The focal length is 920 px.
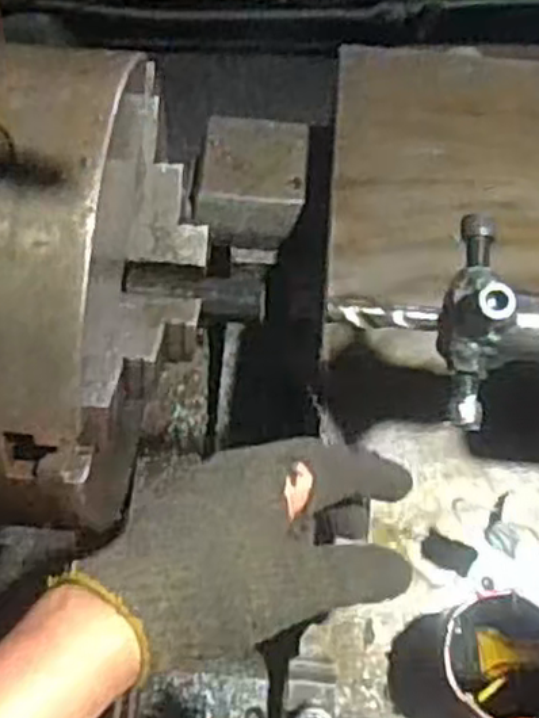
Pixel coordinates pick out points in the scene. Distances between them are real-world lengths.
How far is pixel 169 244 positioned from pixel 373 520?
21.9cm

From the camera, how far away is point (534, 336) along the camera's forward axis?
0.436 metres

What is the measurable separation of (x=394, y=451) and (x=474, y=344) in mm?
144

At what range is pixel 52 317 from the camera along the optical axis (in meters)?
0.341

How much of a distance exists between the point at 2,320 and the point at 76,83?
0.347 feet

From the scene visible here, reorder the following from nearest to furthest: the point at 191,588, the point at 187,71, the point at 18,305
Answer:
the point at 18,305 → the point at 191,588 → the point at 187,71

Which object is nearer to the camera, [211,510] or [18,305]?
[18,305]

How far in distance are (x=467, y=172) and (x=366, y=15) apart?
2.909ft

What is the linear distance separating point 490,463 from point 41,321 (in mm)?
322

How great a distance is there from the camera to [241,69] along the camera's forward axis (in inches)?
66.32

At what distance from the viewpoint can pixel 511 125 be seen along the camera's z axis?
64.9 cm

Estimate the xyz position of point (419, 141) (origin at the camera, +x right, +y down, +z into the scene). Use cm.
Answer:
(10.6, -15.4, 64.0)

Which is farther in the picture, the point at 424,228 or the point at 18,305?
the point at 424,228

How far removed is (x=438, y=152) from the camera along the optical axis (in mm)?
634

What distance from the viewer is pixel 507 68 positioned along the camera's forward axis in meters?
0.674

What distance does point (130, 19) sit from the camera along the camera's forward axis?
1485 millimetres

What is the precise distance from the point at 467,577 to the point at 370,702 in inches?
3.51

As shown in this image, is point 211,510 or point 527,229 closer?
point 211,510

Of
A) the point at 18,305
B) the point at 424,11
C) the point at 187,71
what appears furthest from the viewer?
the point at 187,71

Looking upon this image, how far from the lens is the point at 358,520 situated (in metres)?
0.508

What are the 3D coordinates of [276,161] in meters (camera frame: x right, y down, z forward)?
(0.006, -0.149, 0.686)

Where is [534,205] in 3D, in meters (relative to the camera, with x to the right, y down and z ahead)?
(0.180, -0.105, 0.622)

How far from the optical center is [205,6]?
1410mm
